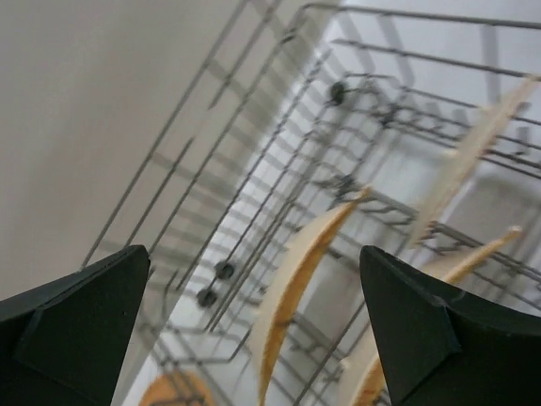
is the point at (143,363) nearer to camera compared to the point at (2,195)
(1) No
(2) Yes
1
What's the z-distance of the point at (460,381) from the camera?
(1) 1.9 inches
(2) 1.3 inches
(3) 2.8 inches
3
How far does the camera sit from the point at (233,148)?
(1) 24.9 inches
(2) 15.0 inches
1
